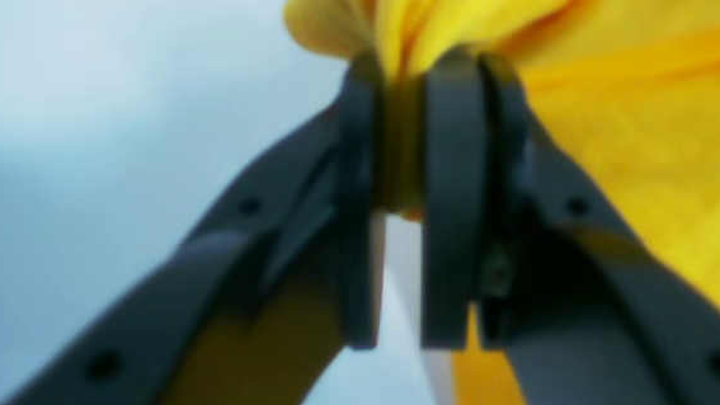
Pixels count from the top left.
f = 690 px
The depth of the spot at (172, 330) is 0.069 meters.
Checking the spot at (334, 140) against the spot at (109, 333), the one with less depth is the spot at (109, 333).
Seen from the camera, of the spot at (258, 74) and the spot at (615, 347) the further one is the spot at (258, 74).
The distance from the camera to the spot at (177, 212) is 0.224 meters.
